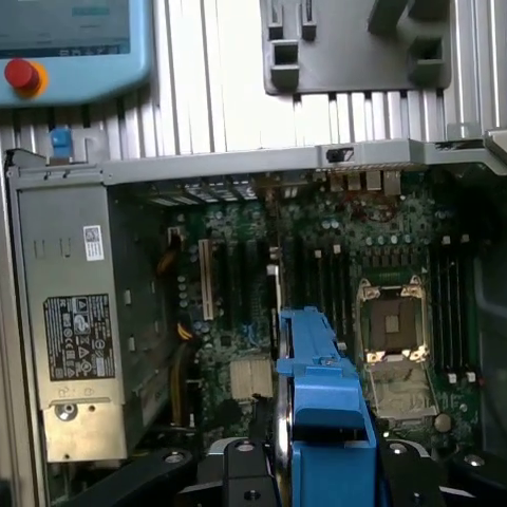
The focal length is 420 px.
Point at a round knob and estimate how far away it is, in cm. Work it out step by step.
Position in the image: (22, 76)
Endpoints: (12, 86), (32, 65)
Size in pixels = √((32 − 12)² + (86 − 65)²) = 29 px
Actual size ≈ 2.8 cm
Depth = focal length × actual size / size in pixels = 420 × 2.8 / 29 = 40.6 cm
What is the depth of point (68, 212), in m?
0.305
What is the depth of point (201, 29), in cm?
45.9
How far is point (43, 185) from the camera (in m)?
0.301
